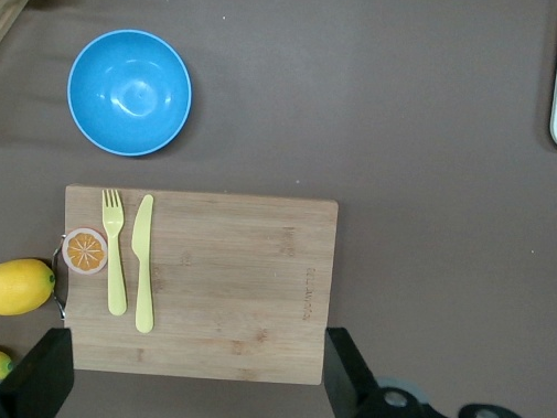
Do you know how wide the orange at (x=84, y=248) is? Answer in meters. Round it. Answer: roughly 0.06 m
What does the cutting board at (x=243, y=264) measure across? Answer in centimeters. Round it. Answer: roughly 33 cm
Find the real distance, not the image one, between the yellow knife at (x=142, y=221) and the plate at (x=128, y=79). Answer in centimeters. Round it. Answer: roughly 17 cm
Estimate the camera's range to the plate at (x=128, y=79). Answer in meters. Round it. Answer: roughly 0.50 m
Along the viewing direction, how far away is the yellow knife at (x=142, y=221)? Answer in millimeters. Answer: roughly 519 mm
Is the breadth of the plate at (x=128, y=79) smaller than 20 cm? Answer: yes
